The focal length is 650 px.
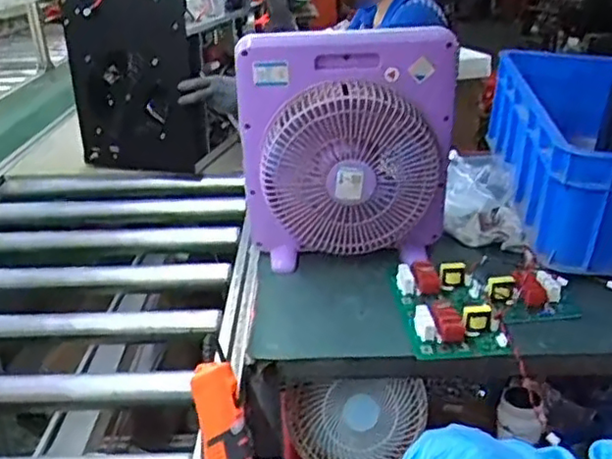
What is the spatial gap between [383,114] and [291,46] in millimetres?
150

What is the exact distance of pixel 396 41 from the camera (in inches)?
33.18

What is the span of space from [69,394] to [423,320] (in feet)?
1.560

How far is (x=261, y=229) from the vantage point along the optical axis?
3.301 ft

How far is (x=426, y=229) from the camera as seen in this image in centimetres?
100.2

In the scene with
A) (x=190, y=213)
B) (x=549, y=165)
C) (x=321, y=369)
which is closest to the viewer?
(x=321, y=369)

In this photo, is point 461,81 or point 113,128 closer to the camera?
point 113,128

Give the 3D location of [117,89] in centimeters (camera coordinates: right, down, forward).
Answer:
(-39.5, -29.3, 136.1)

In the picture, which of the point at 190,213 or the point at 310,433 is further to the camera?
the point at 190,213

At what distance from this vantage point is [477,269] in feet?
3.061

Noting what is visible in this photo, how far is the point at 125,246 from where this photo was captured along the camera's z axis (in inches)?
49.76

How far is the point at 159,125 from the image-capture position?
4.494ft

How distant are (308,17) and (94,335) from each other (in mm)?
1931

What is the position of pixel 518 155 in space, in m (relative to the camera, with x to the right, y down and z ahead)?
(0.364, -0.127, 1.115)

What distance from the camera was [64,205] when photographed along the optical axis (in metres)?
1.366

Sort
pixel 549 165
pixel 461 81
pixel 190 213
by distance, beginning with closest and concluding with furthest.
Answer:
1. pixel 549 165
2. pixel 190 213
3. pixel 461 81

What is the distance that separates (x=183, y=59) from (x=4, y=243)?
497 millimetres

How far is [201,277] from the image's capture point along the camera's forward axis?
111.2 centimetres

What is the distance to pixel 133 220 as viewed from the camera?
4.412ft

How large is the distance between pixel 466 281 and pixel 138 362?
598 mm

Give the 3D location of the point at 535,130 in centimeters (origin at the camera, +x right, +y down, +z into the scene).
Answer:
(36.4, -15.7, 103.4)

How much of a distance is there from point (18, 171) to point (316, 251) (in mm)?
845

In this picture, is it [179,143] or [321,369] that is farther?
[179,143]
